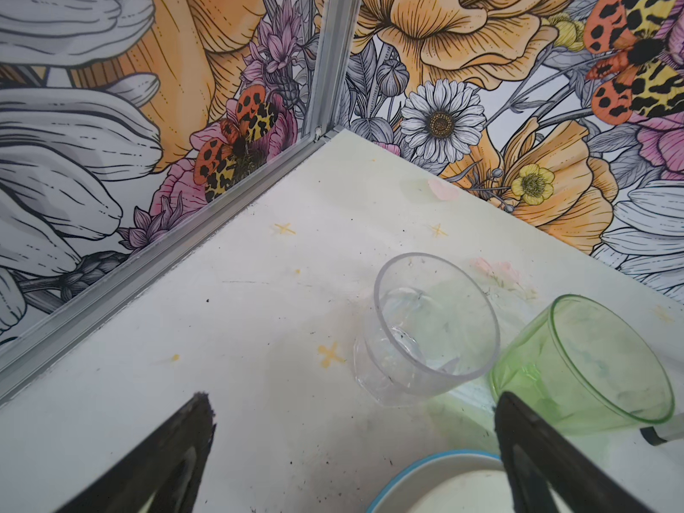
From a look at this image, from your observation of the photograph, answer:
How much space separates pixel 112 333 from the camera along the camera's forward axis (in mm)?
214

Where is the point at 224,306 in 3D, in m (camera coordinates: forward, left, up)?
(0.245, 0.096, -0.038)

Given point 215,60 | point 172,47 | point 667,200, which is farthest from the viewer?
point 667,200

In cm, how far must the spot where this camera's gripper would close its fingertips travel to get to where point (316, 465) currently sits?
12.7

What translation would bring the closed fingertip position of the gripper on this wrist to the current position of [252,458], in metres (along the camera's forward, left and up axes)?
(0.093, 0.059, -0.071)

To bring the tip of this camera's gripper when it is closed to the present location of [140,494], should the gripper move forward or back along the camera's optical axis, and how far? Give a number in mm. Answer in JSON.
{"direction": "back", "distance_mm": 29}

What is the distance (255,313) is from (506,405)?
20.0cm

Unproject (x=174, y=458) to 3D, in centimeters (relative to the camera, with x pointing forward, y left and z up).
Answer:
(7.7, 4.3, -4.8)

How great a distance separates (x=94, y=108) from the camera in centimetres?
20.9

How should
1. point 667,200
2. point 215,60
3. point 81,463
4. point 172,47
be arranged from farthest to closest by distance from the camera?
point 667,200
point 215,60
point 172,47
point 81,463

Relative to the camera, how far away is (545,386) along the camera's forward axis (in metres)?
0.195

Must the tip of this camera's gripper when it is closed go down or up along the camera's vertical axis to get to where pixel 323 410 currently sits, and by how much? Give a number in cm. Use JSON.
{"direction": "down", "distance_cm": 5.6}

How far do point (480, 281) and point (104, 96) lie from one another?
0.379 meters

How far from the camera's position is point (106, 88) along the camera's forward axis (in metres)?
0.210

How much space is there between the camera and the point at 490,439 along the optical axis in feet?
0.745

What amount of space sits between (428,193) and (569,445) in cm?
38.3

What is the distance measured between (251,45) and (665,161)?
0.520m

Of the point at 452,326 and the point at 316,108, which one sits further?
the point at 316,108

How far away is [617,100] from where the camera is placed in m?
0.333

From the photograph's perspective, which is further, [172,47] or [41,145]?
[172,47]

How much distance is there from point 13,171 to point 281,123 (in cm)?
30.4

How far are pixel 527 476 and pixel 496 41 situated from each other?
0.445 m

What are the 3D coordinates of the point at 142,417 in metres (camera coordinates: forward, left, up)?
(0.189, 0.124, -0.094)

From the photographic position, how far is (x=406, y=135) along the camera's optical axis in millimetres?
480

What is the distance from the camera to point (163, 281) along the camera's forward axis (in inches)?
9.67

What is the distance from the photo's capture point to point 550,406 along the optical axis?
19.5 cm

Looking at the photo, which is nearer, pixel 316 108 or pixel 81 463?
pixel 81 463
